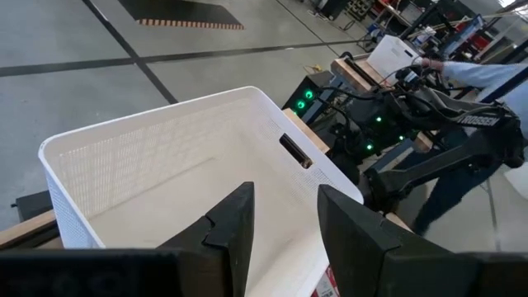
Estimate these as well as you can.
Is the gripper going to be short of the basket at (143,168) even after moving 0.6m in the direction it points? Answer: No
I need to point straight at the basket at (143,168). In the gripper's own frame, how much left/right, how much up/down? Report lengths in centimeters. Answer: 20.1cm left, 11.3cm down
